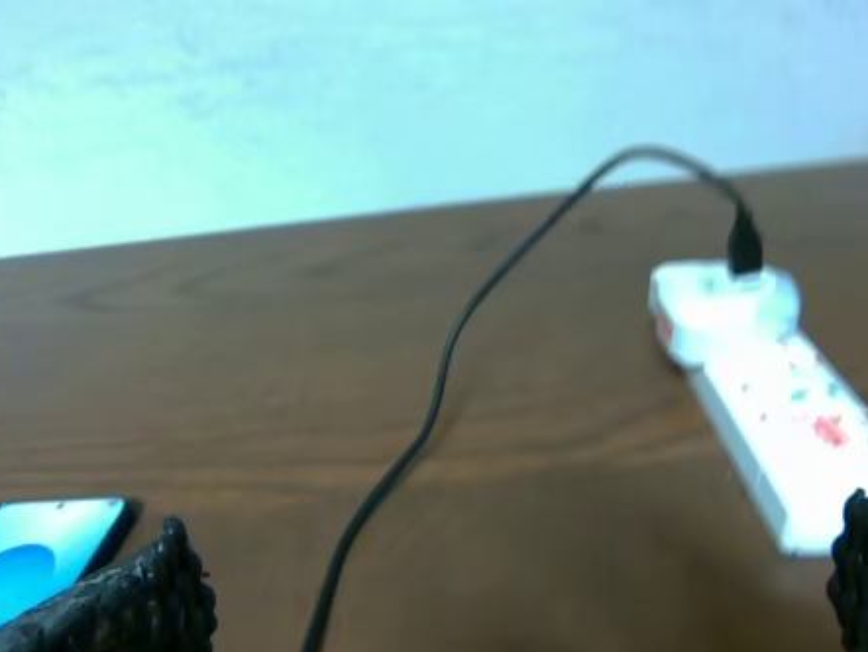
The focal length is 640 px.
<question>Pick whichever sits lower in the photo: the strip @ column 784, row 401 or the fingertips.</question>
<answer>the fingertips</answer>
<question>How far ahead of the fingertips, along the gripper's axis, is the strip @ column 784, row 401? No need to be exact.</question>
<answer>roughly 19 centimeters</answer>
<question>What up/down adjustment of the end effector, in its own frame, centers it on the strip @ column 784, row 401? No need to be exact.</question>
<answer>down by 8 centimeters</answer>
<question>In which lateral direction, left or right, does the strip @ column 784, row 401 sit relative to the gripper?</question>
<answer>right</answer>
